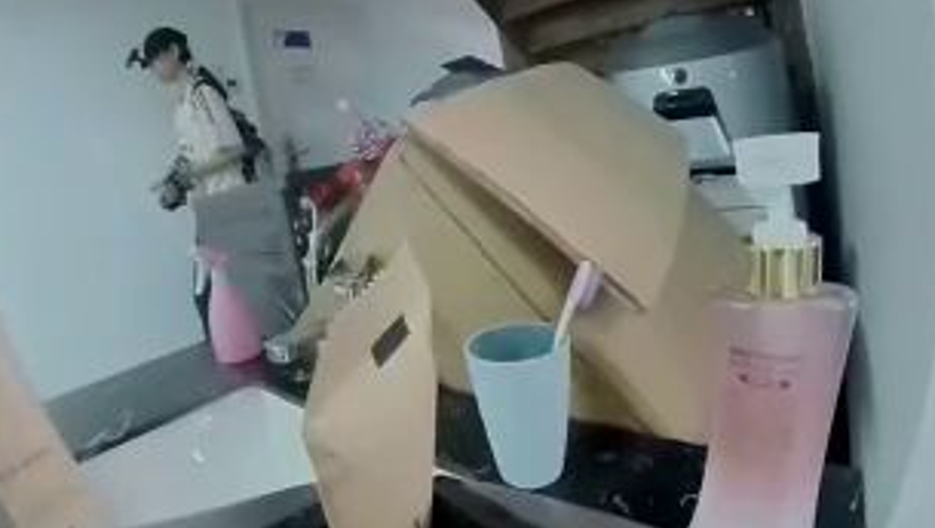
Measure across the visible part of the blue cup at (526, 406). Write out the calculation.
Actual span ≈ 6.5 cm
Endpoints: (479, 406), (565, 406)
Span in the image = 565 - 479 = 86 px
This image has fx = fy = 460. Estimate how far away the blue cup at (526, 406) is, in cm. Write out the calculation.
Depth = focal length · actual span / span in the image = 460 · 6.5 / 86 = 34.8 cm
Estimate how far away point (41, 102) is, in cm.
190.6
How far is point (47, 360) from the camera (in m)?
1.935
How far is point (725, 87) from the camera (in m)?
1.052
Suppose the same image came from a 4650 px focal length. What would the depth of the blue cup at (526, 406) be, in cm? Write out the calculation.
Depth = focal length · actual span / span in the image = 4650 · 6.5 / 86 = 351.5 cm
